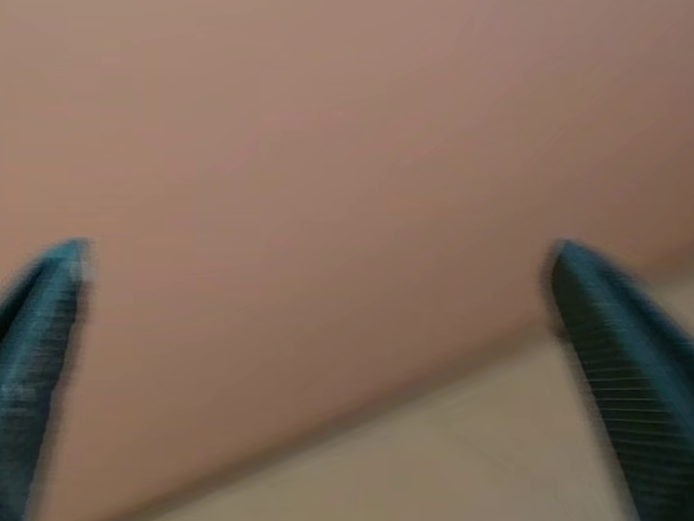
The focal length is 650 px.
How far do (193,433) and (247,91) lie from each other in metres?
0.569

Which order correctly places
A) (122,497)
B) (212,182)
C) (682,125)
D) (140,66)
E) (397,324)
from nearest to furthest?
(140,66)
(212,182)
(122,497)
(397,324)
(682,125)

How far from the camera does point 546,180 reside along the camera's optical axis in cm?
125.1

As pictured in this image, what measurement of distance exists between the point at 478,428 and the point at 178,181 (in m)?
0.729

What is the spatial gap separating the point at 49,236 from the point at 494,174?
2.454ft

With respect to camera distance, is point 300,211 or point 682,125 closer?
point 300,211

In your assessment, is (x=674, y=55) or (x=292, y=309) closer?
(x=292, y=309)

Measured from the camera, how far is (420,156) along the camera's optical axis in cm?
105.3

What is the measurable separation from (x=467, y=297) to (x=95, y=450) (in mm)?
736

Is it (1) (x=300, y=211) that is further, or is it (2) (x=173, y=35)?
(1) (x=300, y=211)

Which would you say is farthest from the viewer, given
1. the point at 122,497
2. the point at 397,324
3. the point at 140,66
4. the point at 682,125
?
the point at 682,125

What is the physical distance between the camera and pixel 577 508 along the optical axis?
1074 millimetres

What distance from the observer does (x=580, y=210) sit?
1353mm

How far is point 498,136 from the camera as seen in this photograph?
1128 mm

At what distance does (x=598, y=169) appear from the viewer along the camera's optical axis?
1320mm

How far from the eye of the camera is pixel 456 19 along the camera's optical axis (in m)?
0.969

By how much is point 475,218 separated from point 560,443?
1.387 ft

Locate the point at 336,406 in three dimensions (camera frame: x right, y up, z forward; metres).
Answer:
(-0.020, -0.278, 1.229)

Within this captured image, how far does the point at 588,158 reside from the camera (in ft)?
4.227

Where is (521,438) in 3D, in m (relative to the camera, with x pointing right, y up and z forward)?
(0.311, -0.320, 1.195)

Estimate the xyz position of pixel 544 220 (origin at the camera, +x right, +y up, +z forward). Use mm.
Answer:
(375, 74, 1304)

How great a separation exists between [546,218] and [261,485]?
73.9cm

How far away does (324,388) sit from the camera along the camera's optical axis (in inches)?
46.73
